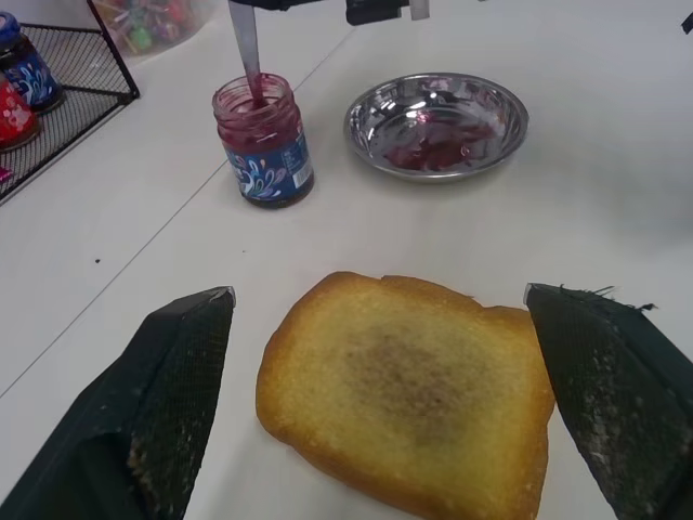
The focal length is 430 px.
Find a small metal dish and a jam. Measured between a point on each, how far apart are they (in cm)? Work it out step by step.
Small metal dish: at (439, 127), depth ~ 35.6 cm
Jam: at (263, 140), depth ~ 27.4 cm
Offset across the image ~ 13.5 cm
Depth offset = 35.6 - 27.4 = 8.2 cm
Total distance = sqrt(offset across the image**2 + depth offset**2) = sqrt(13.5**2 + 8.2**2) = 15.8 cm
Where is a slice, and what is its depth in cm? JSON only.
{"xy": [407, 389], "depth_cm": 20.4}
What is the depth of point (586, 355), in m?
0.078
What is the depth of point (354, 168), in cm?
34.2
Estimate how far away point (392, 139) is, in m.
0.353
